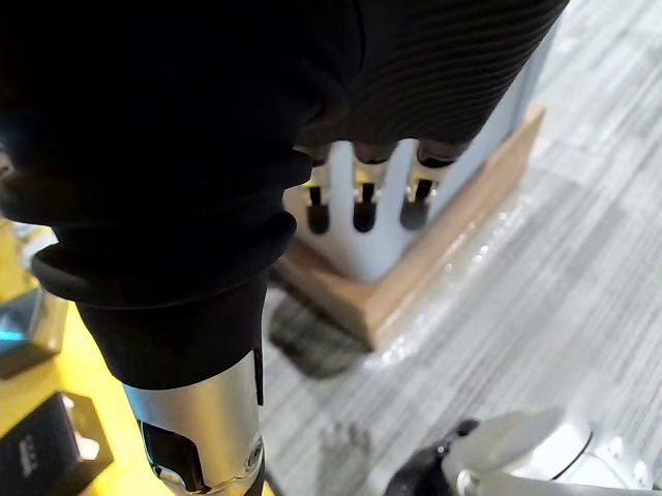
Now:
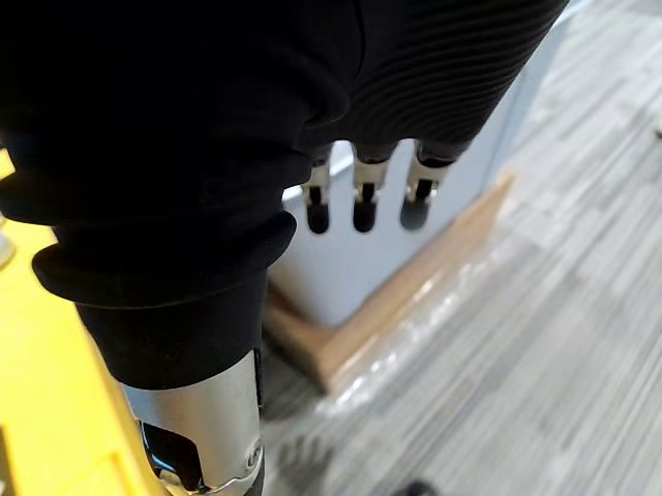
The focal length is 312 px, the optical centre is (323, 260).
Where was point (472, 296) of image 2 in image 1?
[509, 242]
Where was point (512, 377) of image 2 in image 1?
[558, 317]
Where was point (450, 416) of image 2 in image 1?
[497, 360]
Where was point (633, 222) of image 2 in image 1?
out of view
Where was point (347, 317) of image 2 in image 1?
[387, 271]
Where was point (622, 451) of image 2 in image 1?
out of view
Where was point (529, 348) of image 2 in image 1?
[574, 287]
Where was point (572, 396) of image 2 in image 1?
[623, 329]
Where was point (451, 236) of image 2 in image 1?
[484, 181]
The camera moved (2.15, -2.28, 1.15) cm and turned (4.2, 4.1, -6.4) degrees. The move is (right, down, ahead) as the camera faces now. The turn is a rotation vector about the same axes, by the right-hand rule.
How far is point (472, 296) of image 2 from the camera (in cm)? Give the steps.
Match in image 1: (509, 242)
Lens distortion: small
With the camera's turn undone = (509, 242) rotated by (-4.2, -4.1, 6.4) degrees = (480, 284)
Shift in y = 284 - 296 = -12 px
Pixels from centre = 284 - 260 = 24 px
Depth = (focal length * move down - pixels from centre * move ahead) / shift = (312 * (-2.28) - 24 * 1.15) / (-12) = (-711.36 - 27.6) / (-12) = -738.96 / (-12) = 61.6 cm
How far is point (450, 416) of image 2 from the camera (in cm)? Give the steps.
Match in image 1: (497, 360)
Lens distortion: small
With the camera's turn undone = (497, 360) rotated by (-4.2, -4.1, 6.4) degrees = (460, 399)
Shift in y = 399 - 416 = -17 px
Pixels from centre = 399 - 260 = 139 px
Depth = (focal length * move down - pixels from centre * move ahead) / shift = (312 * (-2.28) - 139 * 1.15) / (-17) = (-711.36 - 159.85) / (-17) = -871.21 / (-17) = 51.2 cm
